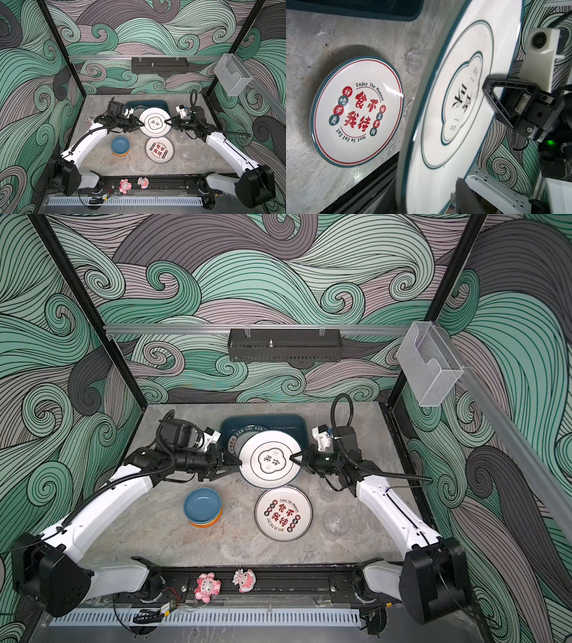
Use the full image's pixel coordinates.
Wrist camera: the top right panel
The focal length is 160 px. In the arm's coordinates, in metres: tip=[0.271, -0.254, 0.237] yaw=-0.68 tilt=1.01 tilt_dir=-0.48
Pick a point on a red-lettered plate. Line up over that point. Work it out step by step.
Red-lettered plate: pixel (356, 111)
Going straight down, the gripper lands at: (418, 182)
Gap right in the image ≈ 0.104 m, ignoring height (the point only appears left of the landing spot because of the viewpoint)
Gap up in the image ≈ -0.043 m, ignoring height (the point only appears above the landing spot because of the viewpoint)
Image right, in the arm's axes = (cos(yaw), sin(yaw)) = (cos(-0.68), sin(-0.68)) = (0.778, -0.629)
Image up, in the arm's axes = (-sin(yaw), cos(yaw)) = (0.629, 0.778)
Move = gap right × image right + gap up × image up = 0.104 × (0.778, -0.629) + (-0.043) × (0.629, 0.778) = (0.054, -0.099) m
Goal = tip + move = (0.271, -0.254) + (0.054, -0.099) = (0.325, -0.353) m
Length of the move = √(0.054² + (-0.099)²) = 0.113 m
Already lined up (within 0.02 m)? 0.113 ≥ 0.02, so no
